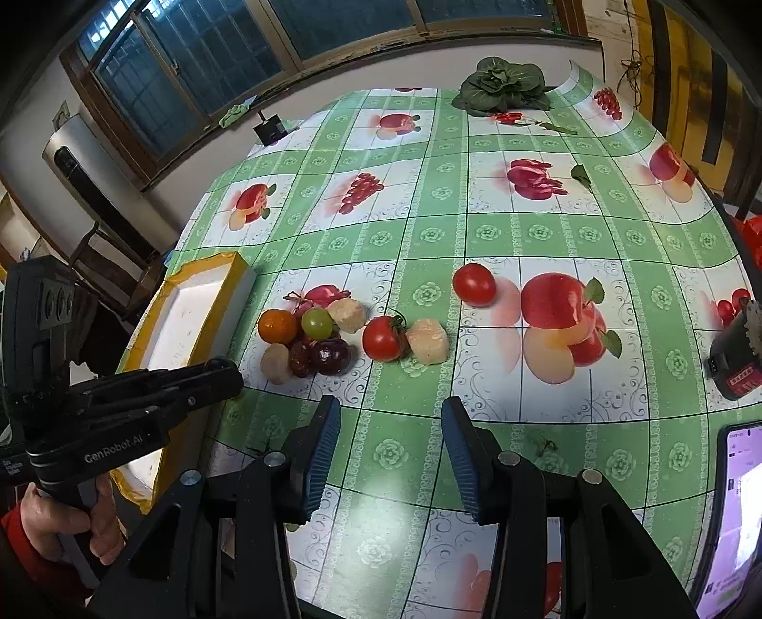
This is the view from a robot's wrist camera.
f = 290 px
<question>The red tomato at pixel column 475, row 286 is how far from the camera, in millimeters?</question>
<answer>196 millimeters or so.</answer>
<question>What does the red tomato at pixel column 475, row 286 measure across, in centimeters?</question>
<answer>It's about 3.1 centimeters across.</answer>
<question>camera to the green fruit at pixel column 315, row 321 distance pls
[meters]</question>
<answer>Approximately 0.228 meters.</answer>
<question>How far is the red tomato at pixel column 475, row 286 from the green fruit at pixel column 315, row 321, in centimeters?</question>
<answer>About 12.4 centimeters.</answer>
